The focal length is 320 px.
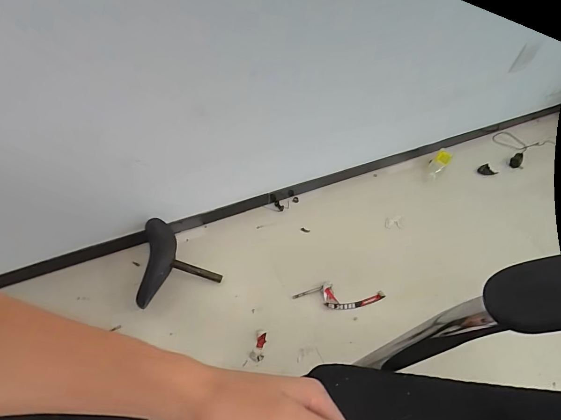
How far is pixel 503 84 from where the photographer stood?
1.17 meters

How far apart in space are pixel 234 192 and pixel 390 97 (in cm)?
56.8

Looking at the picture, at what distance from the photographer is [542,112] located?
1.42m

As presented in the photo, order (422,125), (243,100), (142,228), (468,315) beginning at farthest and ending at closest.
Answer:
(422,125), (142,228), (243,100), (468,315)

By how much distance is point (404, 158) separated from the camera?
120.5 cm

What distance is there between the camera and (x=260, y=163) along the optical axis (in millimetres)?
884

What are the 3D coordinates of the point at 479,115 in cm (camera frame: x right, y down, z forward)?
(76.6, -36.5, 124.4)

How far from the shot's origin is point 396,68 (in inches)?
35.46

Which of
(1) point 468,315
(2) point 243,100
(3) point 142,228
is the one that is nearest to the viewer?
(1) point 468,315

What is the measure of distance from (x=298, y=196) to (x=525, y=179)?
85.0 centimetres

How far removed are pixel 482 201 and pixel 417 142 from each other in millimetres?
304

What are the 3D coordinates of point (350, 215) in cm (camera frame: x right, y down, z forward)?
(22.6, 1.9, 103.5)

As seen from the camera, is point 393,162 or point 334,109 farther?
point 393,162

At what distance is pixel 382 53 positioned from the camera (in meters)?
0.81

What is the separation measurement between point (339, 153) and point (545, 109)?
1.02m

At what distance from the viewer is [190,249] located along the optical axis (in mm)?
932

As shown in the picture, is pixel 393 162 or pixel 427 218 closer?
pixel 427 218

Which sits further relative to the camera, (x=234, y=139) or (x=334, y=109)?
(x=334, y=109)

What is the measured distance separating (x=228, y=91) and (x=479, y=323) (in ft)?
1.56

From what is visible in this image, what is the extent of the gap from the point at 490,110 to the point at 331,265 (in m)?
0.93

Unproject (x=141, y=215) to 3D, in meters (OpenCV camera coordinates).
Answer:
(-0.367, 0.015, 0.856)

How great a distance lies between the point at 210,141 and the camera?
724mm

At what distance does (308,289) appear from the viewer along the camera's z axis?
86.1 cm
